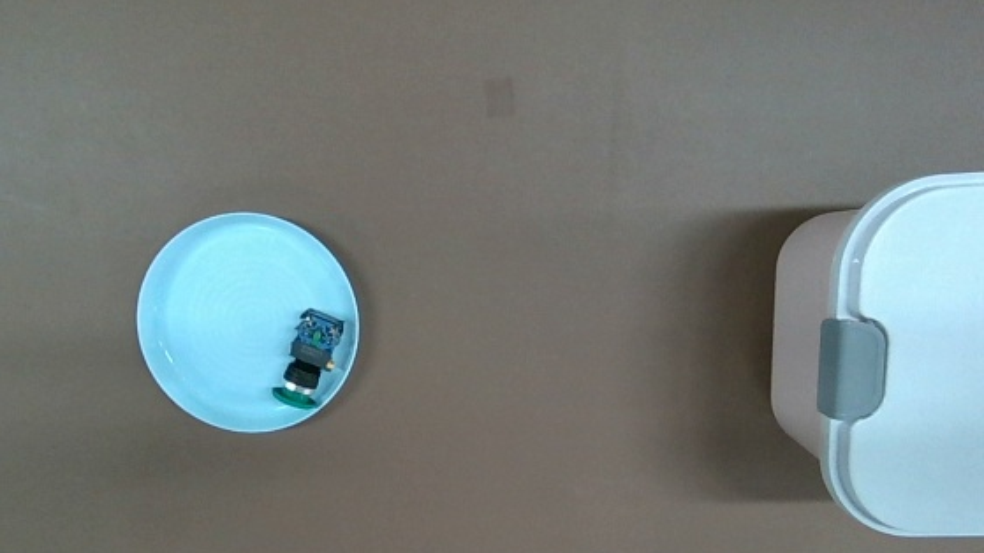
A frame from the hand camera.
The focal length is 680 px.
**Question:** Find a blue plate. Give the pixel, then the depth in metres.
**Answer:** (x=210, y=339), 0.583 metres

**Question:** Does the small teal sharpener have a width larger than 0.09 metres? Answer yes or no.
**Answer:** I can't spot any small teal sharpener.

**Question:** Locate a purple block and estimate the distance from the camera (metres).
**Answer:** I don't see a purple block.

**Question:** Point to a blue-green switch.
**Answer:** (x=314, y=353)

